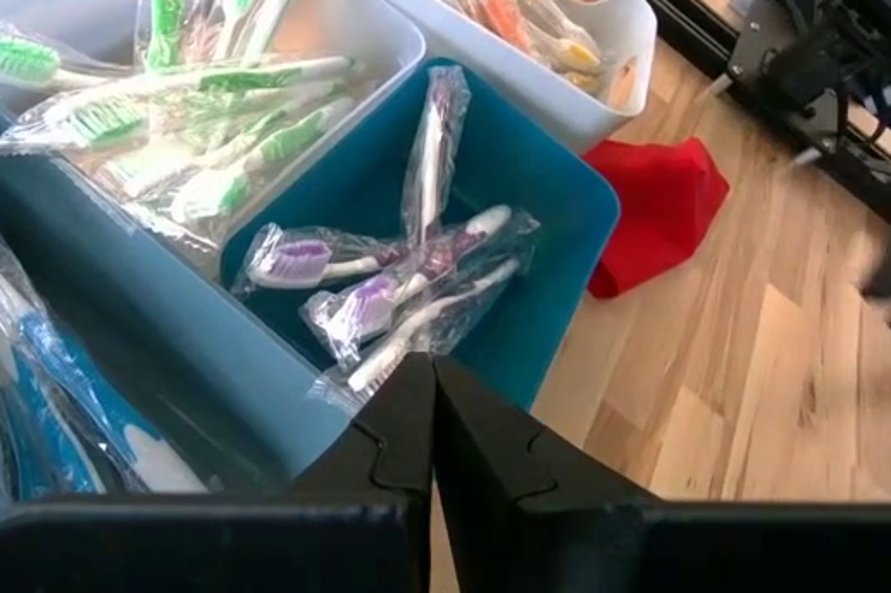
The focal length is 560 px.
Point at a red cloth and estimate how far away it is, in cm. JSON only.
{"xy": [669, 183], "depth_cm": 37.7}
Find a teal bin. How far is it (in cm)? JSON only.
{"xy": [519, 169], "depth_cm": 31.4}
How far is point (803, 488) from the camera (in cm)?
34.3
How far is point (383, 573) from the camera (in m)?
0.036
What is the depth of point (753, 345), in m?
0.386
